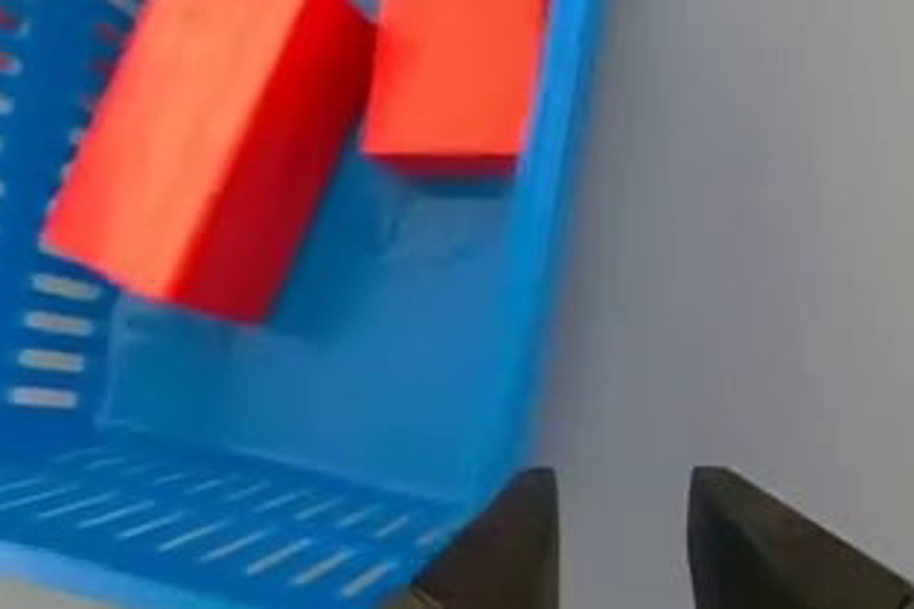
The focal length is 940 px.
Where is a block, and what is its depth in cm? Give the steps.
Location: (225, 115)
Edge pixels: (111, 75), (329, 172)
Size in the image = √((329 - 111)² + (172 - 75)²) = 239 px
Physical size ≈ 4.0 cm
Depth = focal length · physical size / size in the image = 940 · 4.0 / 239 = 15.7 cm
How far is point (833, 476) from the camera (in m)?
0.16
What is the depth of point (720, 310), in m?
0.17
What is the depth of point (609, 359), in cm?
17.1
